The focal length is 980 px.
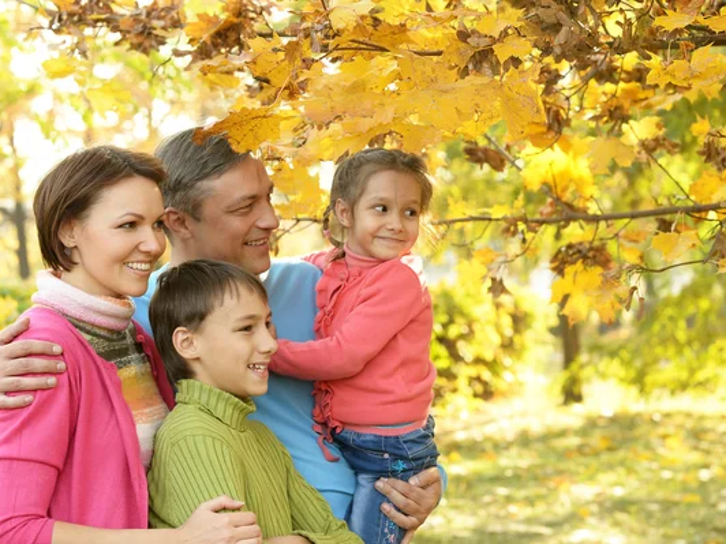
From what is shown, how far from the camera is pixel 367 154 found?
281 centimetres

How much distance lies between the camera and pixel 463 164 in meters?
8.52

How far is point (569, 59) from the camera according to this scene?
201 centimetres

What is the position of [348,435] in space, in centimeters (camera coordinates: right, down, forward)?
(-4, 44, 266)

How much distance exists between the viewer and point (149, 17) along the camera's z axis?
8.89ft

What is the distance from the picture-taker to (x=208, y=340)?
2.27 m

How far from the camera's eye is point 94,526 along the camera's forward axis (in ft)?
6.35

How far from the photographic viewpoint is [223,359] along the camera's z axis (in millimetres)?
2261

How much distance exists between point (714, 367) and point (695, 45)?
23.4ft

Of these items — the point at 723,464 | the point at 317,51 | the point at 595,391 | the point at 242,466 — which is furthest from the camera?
the point at 595,391

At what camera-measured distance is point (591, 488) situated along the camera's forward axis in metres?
6.93

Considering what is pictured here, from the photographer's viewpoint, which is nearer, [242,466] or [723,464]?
[242,466]

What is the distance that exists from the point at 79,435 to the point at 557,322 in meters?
10.8

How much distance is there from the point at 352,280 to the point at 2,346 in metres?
1.07

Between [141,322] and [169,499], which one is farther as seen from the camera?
[141,322]

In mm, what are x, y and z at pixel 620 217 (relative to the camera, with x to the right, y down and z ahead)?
(759, -161, 2893)

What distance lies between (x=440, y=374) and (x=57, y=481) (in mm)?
8643

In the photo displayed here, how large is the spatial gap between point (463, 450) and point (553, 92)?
638 cm

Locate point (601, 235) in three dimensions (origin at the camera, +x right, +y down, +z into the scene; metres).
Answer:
(0.95, -0.15, 3.90)

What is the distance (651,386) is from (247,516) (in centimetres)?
730

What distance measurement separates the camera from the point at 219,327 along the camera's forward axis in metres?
2.26

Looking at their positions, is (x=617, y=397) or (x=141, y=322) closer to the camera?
(x=141, y=322)

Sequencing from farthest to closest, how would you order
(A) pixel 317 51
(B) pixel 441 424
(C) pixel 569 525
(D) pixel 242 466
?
(B) pixel 441 424, (C) pixel 569 525, (D) pixel 242 466, (A) pixel 317 51
